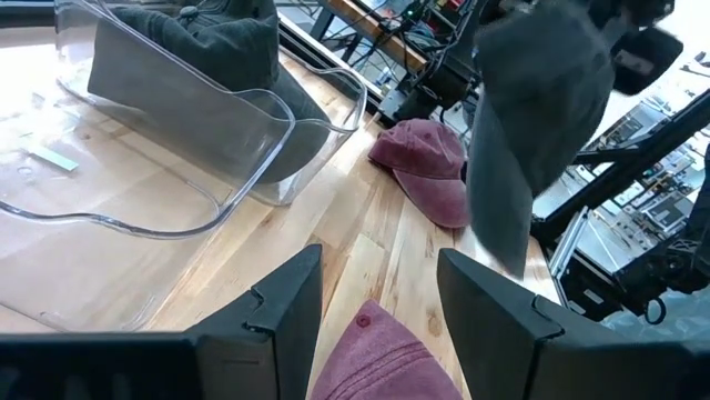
fingertip distance (the brim at (437, 195)):
43 cm
fingertip distance (the maroon cap at (417, 148)):
43 cm
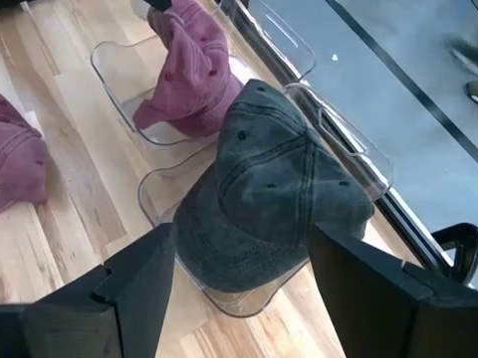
fingertip distance (the cloth at (198, 88)):
25 cm
fingertip distance (the grey hat at (276, 187)):
20 cm
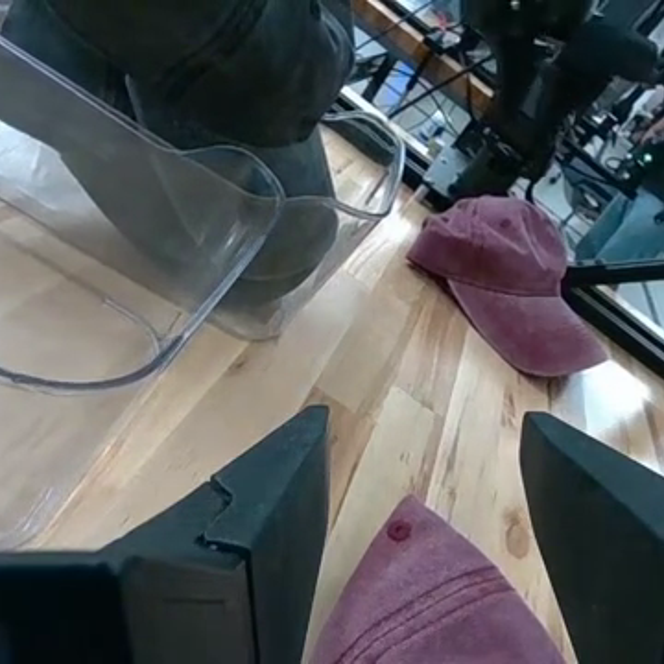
fingertip distance (the brim at (537, 332)):
43 cm
fingertip distance (the maroon cap at (487, 246)):
43 cm
